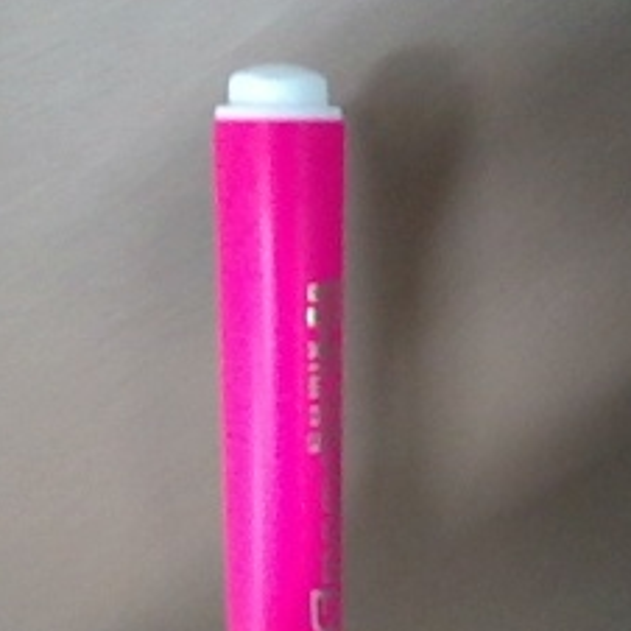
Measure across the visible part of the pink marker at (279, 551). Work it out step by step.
Actual span ≈ 1.4 cm
Endpoints: (227, 551), (339, 551)
Span in pixels = 339 - 227 = 112 px
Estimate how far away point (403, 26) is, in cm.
15.0
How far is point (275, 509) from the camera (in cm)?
13.1
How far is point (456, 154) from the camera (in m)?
0.156
